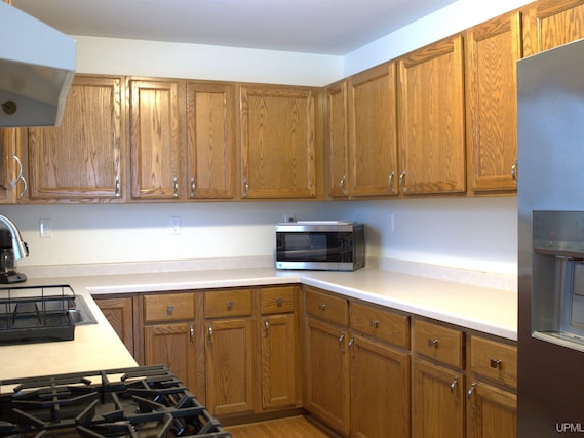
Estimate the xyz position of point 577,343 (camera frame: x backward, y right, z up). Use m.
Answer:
(-1.62, 0.75, -0.33)

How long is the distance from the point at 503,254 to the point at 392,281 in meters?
0.59

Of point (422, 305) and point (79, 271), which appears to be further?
point (79, 271)

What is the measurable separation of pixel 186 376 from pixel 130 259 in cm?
91

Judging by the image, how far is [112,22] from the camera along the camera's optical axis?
3.49 m

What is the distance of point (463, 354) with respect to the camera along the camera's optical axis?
2.28 m

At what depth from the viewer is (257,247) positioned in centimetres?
423

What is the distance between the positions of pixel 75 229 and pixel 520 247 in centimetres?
285

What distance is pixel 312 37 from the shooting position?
3.89 meters

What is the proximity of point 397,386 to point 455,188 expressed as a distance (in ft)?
2.99

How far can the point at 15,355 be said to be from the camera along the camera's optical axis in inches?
65.7

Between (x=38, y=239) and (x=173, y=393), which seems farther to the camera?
(x=38, y=239)

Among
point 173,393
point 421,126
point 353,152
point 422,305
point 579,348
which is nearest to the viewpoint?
point 173,393

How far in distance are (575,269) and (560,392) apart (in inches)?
13.3

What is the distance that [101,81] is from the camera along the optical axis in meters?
3.51

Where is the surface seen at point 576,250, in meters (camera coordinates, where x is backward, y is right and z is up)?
(-1.62, 0.75, -0.08)

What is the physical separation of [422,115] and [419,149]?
0.16 m

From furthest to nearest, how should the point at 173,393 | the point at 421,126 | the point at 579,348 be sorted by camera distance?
the point at 421,126
the point at 579,348
the point at 173,393

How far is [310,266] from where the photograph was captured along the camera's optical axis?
3.83 meters

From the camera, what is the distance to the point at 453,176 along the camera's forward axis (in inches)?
109

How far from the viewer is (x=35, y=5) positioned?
10.5 ft

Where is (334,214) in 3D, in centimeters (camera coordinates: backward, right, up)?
(-447, 31, 3)
